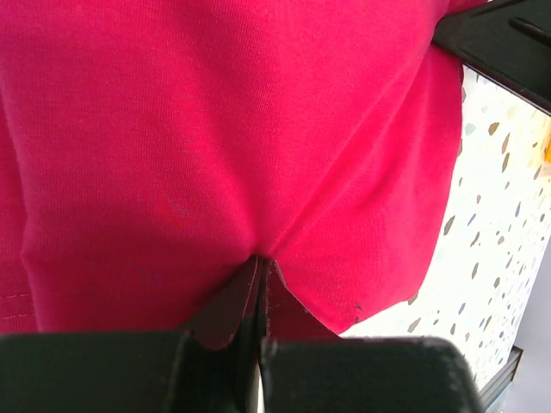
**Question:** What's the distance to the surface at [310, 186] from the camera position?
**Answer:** 0.154 m.

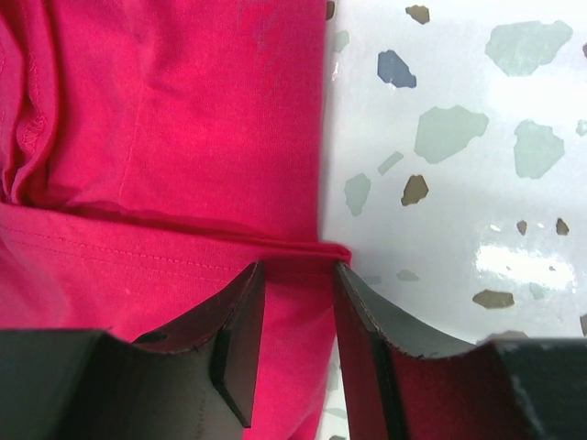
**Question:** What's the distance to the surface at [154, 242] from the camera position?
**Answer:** 0.158 m.

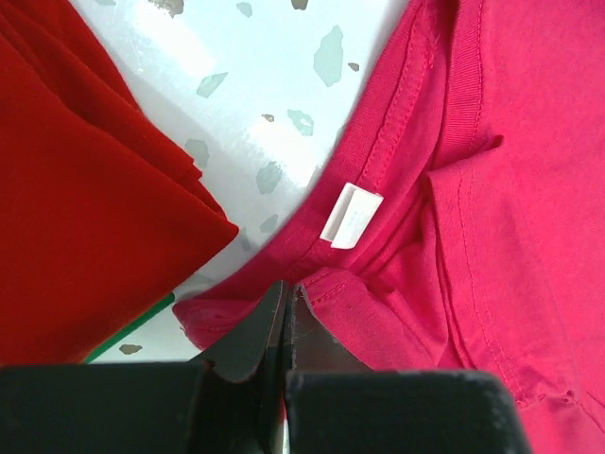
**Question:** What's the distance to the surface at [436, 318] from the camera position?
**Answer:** 0.184 m.

